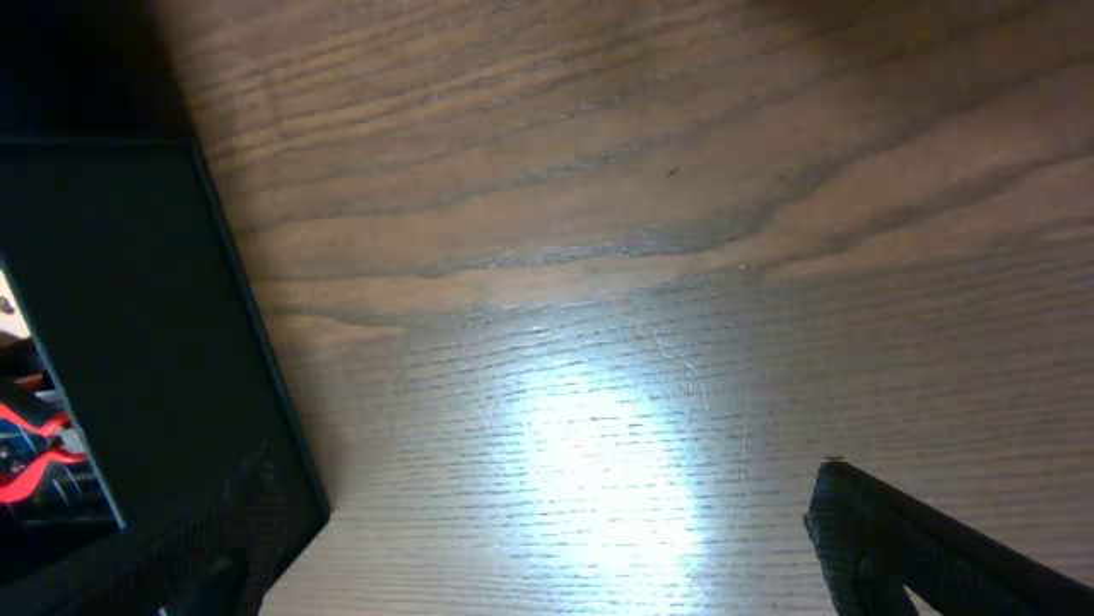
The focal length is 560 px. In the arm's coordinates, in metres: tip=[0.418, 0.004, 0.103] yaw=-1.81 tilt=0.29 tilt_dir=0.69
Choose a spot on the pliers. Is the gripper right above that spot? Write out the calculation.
Pliers: at (28, 411)
Where the gripper would land: (616, 323)
Error right in the image: about -0.249 m
Error up in the image: about -0.049 m
Image right, in the arm's axes = (cos(yaw), sin(yaw)) = (cos(-1.81), sin(-1.81)) = (-0.237, -0.972)
Image up, in the arm's axes = (-sin(yaw), cos(yaw)) = (0.972, -0.237)
Move = error right * image right + error up * image up = -0.249 * (-0.237, -0.972) + (-0.049) * (0.972, -0.237) = (0.011, 0.254) m
New position = tip + move = (0.418, 0.004) + (0.011, 0.254) = (0.429, 0.258) m
Distance to move = sqrt(0.011^2 + 0.254^2) = 0.254 m
Lined up (within 0.02 m)? 0.254 >= 0.02, so no
